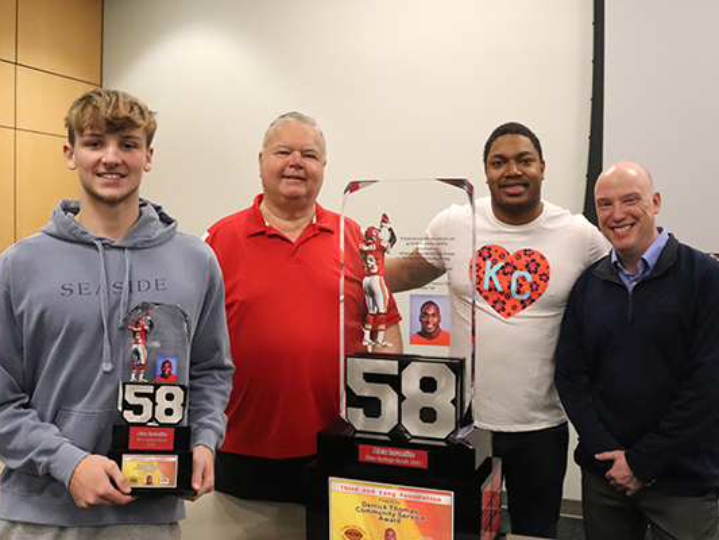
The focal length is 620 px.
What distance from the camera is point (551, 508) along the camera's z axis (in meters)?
1.95

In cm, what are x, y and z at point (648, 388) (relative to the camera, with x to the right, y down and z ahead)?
(82, 34, 174)

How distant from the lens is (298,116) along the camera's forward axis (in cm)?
198

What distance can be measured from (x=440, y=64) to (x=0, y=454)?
2957 millimetres

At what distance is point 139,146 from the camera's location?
1329mm

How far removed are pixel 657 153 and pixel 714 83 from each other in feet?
1.30

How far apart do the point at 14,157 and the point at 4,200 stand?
10.8 inches

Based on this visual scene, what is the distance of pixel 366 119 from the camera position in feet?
12.0

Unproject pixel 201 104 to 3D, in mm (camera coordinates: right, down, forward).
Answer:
(-1029, -1079, 4047)

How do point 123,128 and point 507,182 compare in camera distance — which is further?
point 507,182

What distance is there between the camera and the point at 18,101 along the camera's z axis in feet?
12.4

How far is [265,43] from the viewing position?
152 inches

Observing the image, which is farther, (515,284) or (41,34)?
(41,34)

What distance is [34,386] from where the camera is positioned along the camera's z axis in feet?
4.13

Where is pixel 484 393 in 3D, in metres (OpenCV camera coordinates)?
(0.40, 0.40, 1.98)

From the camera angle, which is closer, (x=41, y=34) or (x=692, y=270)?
(x=692, y=270)

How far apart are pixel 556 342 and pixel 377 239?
0.87m

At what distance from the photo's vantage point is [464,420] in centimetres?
134

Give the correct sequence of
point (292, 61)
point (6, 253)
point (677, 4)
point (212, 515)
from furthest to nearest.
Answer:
point (292, 61), point (677, 4), point (212, 515), point (6, 253)

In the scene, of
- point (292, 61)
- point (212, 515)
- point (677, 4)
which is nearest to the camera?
point (212, 515)

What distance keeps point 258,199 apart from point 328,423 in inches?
29.9

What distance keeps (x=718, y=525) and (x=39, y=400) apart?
1807 millimetres

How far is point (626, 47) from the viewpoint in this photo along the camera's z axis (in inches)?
119
